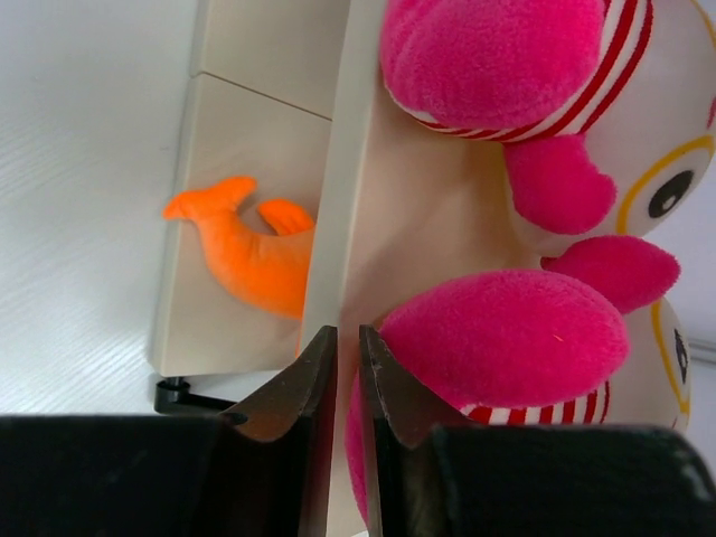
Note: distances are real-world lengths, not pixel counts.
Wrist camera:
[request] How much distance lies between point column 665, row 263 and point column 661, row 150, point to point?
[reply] 0.04 m
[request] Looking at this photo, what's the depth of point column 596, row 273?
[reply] 0.17 m
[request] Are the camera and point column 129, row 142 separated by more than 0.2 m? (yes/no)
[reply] yes
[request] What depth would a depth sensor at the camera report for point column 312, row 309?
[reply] 0.17 m
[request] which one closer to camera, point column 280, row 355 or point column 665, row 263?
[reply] point column 665, row 263
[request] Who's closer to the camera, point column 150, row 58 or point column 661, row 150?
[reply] point column 661, row 150
